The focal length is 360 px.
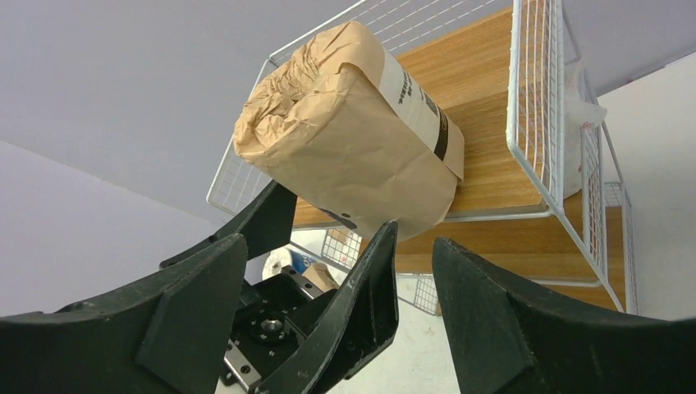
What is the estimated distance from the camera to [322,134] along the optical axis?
7.02 inches

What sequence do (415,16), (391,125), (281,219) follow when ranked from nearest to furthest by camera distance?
(391,125)
(281,219)
(415,16)

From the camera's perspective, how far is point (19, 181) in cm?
72.2

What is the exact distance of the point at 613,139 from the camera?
587 millimetres

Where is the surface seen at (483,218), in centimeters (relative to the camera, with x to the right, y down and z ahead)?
(9.1, 1.5, 23.5)

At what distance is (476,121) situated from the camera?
26.4cm

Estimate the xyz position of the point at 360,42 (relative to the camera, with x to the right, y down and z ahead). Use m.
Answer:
(0.008, -0.081, 0.186)

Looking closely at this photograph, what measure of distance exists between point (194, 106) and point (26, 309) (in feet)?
1.625

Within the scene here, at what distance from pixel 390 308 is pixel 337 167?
10.5 cm

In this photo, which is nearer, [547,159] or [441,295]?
[441,295]

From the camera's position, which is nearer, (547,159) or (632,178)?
(547,159)

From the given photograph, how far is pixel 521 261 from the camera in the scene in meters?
0.355

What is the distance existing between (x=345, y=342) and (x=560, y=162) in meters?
0.172

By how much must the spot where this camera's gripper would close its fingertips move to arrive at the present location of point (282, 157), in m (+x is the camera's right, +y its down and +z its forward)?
(-0.030, -0.039, 0.041)

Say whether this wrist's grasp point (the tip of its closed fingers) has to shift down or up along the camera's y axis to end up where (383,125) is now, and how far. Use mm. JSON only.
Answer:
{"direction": "up", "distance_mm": 56}

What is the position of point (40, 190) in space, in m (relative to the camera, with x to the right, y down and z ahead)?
(-0.646, -0.012, 0.745)

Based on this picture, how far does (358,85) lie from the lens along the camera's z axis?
0.177 meters

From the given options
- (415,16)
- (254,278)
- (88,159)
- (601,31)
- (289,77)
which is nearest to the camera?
(289,77)

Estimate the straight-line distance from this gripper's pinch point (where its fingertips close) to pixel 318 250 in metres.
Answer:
0.828

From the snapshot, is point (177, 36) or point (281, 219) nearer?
point (281, 219)

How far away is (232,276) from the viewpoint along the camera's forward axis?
129mm

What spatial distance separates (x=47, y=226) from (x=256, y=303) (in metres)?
0.739

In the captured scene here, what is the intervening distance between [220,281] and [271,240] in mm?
167

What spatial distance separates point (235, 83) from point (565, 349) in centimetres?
66.5

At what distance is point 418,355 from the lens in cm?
65.1

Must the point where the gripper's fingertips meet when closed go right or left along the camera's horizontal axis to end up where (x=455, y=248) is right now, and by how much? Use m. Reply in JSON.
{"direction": "right", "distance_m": 0.041}

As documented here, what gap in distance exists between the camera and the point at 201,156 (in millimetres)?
800
